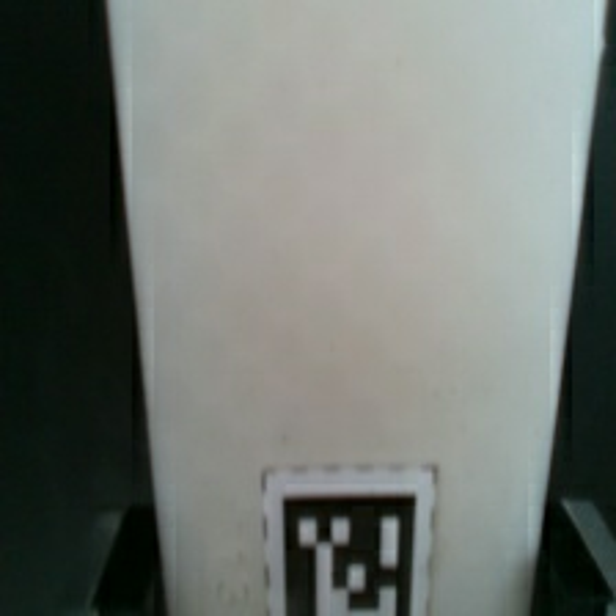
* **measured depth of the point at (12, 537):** 26 centimeters
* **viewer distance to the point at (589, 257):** 23 centimeters
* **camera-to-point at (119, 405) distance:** 24 centimeters
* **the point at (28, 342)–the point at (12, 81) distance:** 8 centimeters
